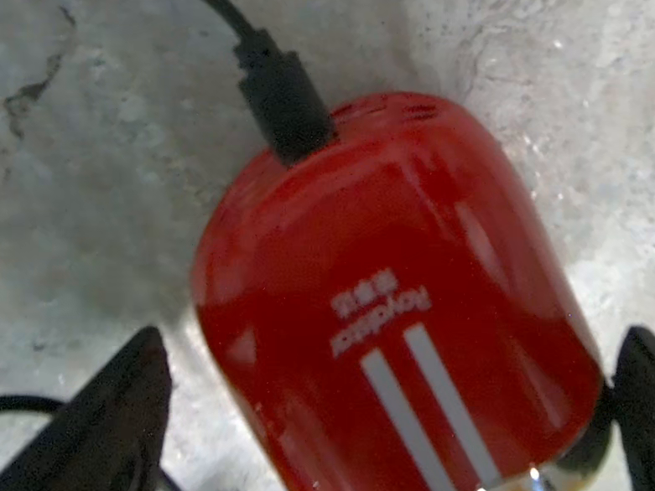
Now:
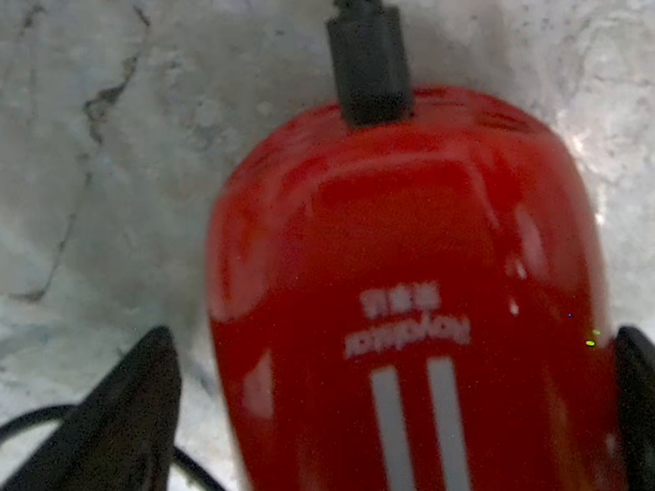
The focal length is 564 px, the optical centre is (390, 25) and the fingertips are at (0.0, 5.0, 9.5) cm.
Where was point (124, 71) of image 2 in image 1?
[48, 68]
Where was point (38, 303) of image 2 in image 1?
out of view
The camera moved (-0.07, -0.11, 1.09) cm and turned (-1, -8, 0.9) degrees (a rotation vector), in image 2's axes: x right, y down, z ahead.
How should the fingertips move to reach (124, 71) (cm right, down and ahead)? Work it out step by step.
In image 1: (48, 68)
Lens distortion: small
Without the rotation = (48, 68) rotated by (1, 8, -0.9) degrees = (149, 60)
Shift in x = 149 − 124 = 25 px
Pixels from centre = 149 − 390 = -241 px
Depth = (focal length × move right − pixels from centre × move ahead) / shift = (564 × (-0.07) − (-241) × 1.09) / 25 = (-39.48 − (-262.69)) / 25 = 223.21 / 25 = 8.9 cm
Right of the camera = (x − centre x) × depth / focal length = (124 − 390) × 8.9 / 564 = -4.2 cm
Down from the camera = (y − centre y) × depth / focal length = (71 − 25) × 8.9 / 564 = 0.7 cm
Offset = (right, down, depth) − fingertips = (-4.2, 0.7, 8.9) − (0.0, 5.0, 9.5) = (-4.2, -4.3, -0.6) cm
Between the fingers? no
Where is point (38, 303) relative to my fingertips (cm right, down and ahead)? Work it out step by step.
In image 1: out of view, so can't triangulate
Depth by eye ≈ 10.2 cm
Right of the camera ≈ -6.4 cm
Down from the camera ≈ 4.7 cm
Offset = (right, down, depth) − fingertips = (-6.4, 4.7, 10.2) − (0.0, 5.0, 9.5) = (-6.4, -0.3, 0.7) cm
Between the fingers? no
